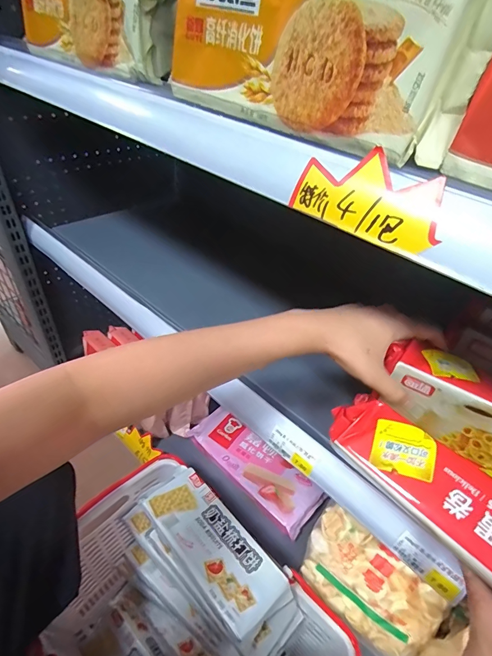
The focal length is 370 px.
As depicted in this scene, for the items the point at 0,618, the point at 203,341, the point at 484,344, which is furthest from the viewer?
the point at 0,618

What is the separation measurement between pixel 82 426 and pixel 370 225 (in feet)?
0.846

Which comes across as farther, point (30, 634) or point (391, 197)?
point (30, 634)

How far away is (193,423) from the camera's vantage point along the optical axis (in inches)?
31.77

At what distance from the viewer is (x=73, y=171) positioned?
815 mm

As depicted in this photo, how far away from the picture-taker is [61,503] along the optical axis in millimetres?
485

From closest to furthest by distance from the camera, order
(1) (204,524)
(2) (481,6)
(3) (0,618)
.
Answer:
(2) (481,6)
(3) (0,618)
(1) (204,524)

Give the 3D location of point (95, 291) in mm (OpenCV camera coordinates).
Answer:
(-352, -85, 858)

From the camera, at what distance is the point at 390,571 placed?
0.551 metres

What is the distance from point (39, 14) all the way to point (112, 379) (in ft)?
1.412

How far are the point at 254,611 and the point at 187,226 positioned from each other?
73.7 centimetres

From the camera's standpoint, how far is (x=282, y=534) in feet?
2.172

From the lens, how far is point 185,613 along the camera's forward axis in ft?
1.908

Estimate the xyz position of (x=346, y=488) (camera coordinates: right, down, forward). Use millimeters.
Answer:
(106, 169, 384)

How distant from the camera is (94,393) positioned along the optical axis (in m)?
0.291

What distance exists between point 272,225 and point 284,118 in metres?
0.676

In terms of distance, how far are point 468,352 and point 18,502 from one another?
0.560 metres

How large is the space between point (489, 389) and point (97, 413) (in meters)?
0.334

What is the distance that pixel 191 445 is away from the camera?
77.8cm

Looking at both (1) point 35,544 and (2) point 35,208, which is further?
(2) point 35,208

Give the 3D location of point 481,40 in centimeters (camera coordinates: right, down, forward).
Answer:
(13.2, -16.1, 21.0)

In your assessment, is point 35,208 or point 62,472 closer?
point 62,472

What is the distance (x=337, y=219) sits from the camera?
254mm
